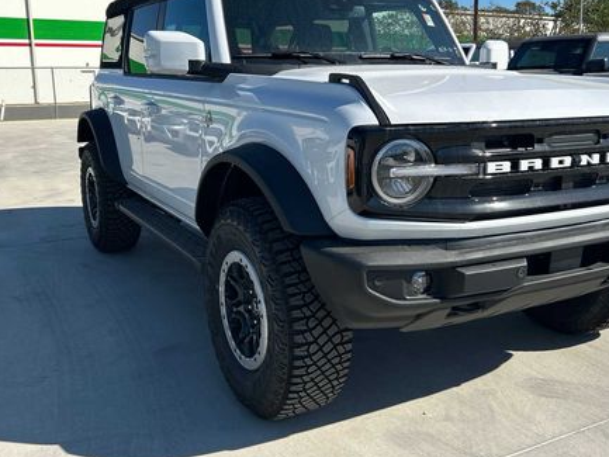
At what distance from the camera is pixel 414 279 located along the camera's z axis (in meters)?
2.31

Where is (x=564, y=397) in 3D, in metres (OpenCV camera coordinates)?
(1.19, 0.77, 3.09)

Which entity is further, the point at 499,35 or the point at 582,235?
the point at 499,35

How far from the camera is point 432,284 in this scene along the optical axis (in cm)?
236

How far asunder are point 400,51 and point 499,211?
175cm

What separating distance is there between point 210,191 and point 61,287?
2.00 metres

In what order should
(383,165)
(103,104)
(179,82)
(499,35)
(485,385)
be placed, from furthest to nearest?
(499,35) > (103,104) > (179,82) > (485,385) > (383,165)

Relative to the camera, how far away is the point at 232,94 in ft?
10.3

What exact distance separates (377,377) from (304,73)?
151 cm

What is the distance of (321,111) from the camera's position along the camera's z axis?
2462 mm

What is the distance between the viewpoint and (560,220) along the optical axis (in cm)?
259

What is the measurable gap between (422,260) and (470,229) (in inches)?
9.9

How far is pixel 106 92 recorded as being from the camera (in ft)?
17.8

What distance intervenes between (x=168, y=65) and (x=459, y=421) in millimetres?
2075

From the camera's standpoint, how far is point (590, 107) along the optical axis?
8.71ft

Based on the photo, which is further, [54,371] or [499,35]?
[499,35]

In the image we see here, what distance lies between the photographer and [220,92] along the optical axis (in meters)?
3.27

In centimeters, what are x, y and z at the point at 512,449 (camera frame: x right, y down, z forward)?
(82, 87, 269)

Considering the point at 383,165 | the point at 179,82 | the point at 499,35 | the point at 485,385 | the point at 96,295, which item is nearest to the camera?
the point at 383,165

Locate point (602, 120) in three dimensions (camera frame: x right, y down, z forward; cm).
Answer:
(119, -43, 264)

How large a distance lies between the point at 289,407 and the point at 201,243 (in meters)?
1.19

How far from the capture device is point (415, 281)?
232 cm

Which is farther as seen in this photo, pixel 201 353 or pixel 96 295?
pixel 96 295
